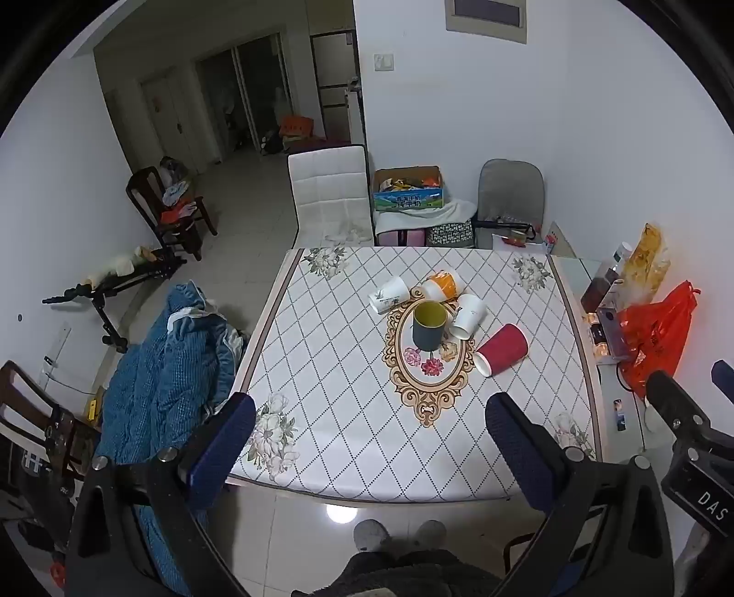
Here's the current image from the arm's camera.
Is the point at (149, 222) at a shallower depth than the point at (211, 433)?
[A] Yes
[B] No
B
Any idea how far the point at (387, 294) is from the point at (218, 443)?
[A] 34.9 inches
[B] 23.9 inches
B
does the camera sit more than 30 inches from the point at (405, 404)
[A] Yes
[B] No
B
